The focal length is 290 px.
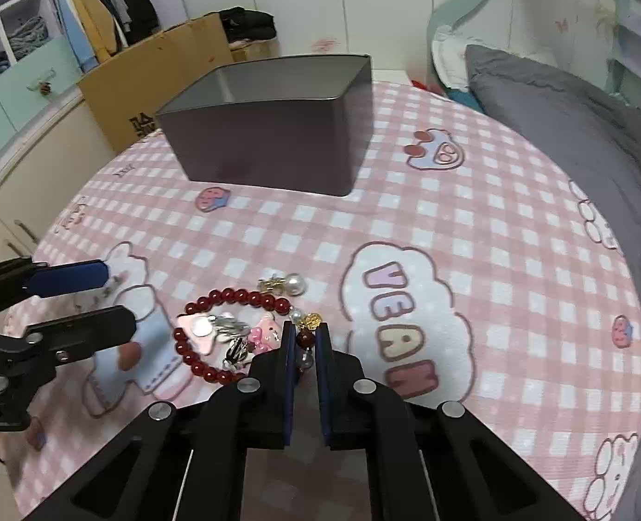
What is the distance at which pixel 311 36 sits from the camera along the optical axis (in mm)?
1021

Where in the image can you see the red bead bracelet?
[229, 333]

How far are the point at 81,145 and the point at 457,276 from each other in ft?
3.643

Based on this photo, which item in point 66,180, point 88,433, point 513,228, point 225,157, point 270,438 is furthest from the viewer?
point 66,180

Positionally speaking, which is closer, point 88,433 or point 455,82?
point 88,433

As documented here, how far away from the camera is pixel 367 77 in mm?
168

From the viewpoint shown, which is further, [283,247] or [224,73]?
[224,73]

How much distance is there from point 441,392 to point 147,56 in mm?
888

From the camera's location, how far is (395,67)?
43.51 inches

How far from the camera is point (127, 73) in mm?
550

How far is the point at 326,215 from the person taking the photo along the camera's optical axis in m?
0.171

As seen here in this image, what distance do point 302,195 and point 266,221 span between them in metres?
0.030

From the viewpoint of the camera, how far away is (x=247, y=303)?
0.466 ft

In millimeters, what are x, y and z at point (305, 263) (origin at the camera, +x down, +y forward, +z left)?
(2, 153, 8)

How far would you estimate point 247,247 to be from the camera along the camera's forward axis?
164 millimetres

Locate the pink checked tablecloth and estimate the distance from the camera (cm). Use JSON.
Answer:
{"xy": [466, 217], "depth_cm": 15.8}

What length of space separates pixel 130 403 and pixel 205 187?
163mm

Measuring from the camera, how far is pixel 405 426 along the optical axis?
0.062m

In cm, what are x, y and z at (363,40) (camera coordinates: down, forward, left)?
(-99.7, 101.3, -21.4)
